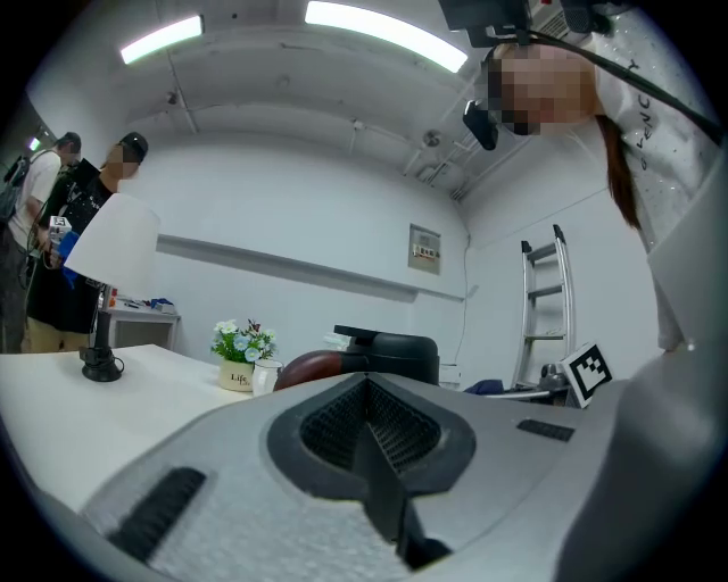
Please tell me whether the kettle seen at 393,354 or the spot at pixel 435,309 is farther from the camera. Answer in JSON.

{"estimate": "spot at pixel 435,309"}

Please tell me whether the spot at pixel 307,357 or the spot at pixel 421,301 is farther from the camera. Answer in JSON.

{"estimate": "spot at pixel 421,301"}

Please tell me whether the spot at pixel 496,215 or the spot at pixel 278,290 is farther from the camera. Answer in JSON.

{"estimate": "spot at pixel 496,215"}

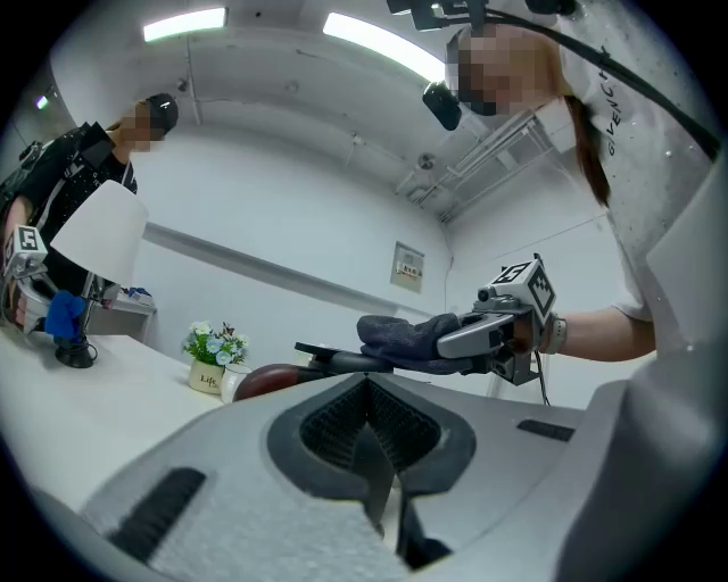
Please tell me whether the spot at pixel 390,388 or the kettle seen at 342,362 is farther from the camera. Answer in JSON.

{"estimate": "kettle seen at 342,362"}

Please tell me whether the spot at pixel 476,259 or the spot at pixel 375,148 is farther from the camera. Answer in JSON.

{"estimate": "spot at pixel 476,259"}

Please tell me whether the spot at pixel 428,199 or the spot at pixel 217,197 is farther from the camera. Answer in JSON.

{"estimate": "spot at pixel 428,199"}

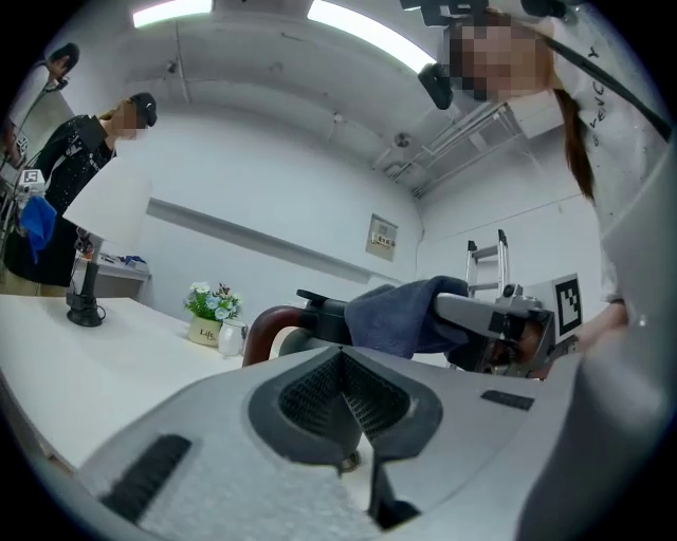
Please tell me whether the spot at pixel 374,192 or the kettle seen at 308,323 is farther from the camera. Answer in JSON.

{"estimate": "spot at pixel 374,192"}

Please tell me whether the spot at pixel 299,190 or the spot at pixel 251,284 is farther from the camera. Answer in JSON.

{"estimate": "spot at pixel 299,190"}

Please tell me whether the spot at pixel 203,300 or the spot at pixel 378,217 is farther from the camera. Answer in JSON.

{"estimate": "spot at pixel 378,217"}

